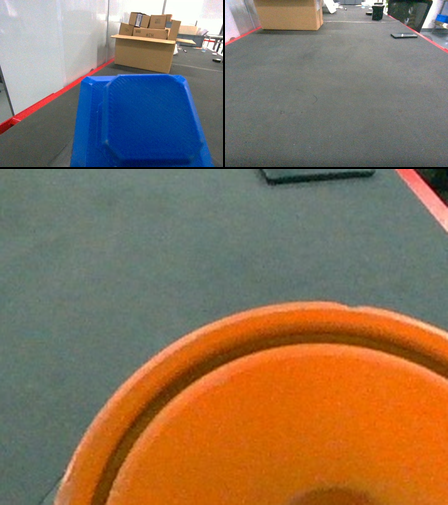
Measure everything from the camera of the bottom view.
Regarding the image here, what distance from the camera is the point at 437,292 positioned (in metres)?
0.74

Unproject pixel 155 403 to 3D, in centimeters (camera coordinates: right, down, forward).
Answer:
(-0.7, 0.7, 7.1)

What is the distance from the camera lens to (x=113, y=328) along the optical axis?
0.67 m

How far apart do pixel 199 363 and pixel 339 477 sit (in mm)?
19

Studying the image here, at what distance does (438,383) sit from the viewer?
0.07m

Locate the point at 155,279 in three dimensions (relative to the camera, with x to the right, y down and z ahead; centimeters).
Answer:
(-7.7, -6.6, 76.3)

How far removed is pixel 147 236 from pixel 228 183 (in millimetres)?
216

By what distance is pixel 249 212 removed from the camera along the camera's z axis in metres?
0.93

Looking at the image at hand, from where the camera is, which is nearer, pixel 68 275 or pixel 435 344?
pixel 435 344

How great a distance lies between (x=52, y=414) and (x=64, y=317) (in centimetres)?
15.5

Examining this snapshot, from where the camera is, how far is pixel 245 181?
3.350 feet

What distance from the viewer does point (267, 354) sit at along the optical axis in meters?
0.07

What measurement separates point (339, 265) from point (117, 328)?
279 millimetres

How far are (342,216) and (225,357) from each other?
2.849 ft

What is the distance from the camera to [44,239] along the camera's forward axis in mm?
851

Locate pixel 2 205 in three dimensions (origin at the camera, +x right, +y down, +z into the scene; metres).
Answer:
(-0.316, -0.189, 0.943)

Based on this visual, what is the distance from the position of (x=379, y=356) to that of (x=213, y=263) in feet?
2.39

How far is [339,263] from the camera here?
31.23 inches

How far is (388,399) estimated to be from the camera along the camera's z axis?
0.232 feet
